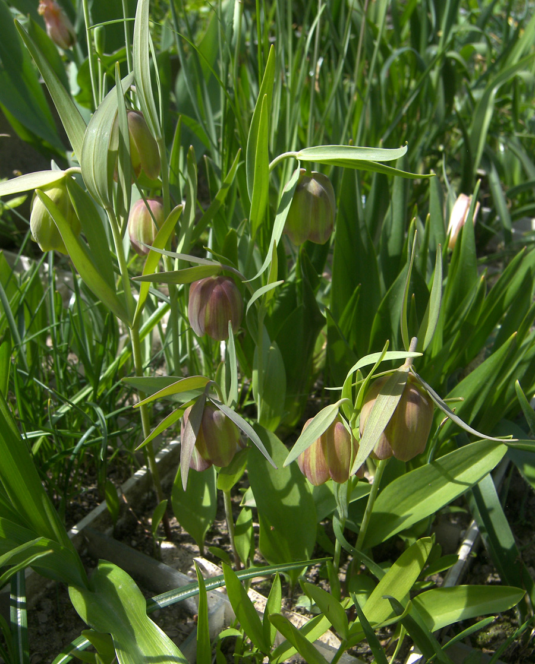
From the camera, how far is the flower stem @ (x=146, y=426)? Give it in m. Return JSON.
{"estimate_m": 0.362}
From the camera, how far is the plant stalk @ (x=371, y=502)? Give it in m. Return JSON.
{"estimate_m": 0.318}
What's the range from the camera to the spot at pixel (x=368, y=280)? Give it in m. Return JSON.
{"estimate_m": 0.408}
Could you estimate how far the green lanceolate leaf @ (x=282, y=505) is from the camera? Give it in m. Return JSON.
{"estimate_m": 0.350}
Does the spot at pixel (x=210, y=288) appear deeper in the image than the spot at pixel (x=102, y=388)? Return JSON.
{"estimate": false}
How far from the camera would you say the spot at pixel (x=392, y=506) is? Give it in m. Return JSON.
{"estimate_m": 0.342}
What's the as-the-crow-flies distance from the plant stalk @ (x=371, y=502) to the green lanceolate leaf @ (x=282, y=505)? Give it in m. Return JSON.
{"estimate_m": 0.048}
